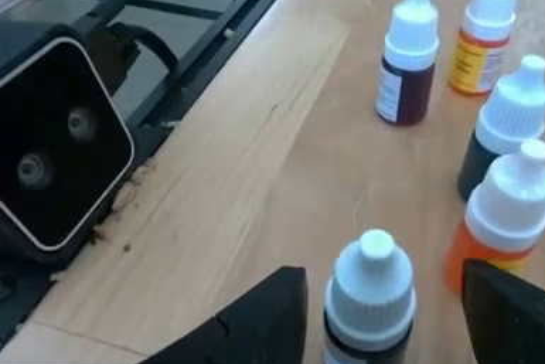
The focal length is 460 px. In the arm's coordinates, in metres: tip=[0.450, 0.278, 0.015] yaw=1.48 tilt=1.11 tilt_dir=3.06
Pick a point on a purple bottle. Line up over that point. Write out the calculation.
Purple bottle: pixel (368, 312)
Where the gripper would land: (383, 307)
Offset right in the picture: about -0.006 m
Offset up in the picture: about -0.022 m
Picture right, in the arm's axes = (cos(yaw), sin(yaw)) = (cos(1.48), sin(1.48)) = (0.091, 0.996)
Picture up, in the arm's axes = (-sin(yaw), cos(yaw)) = (-0.996, 0.091)
Move = offset right * picture right + offset up * picture up = -0.006 * (0.091, 0.996) + (-0.022) * (-0.996, 0.091) = (0.021, -0.008) m
Target = tip + move = (0.450, 0.278) + (0.021, -0.008) = (0.471, 0.270) m
Length of the move = sqrt(0.021^2 + (-0.008)^2) = 0.022 m
Already lined up (within 0.02 m)? 0.022 >= 0.02, so no
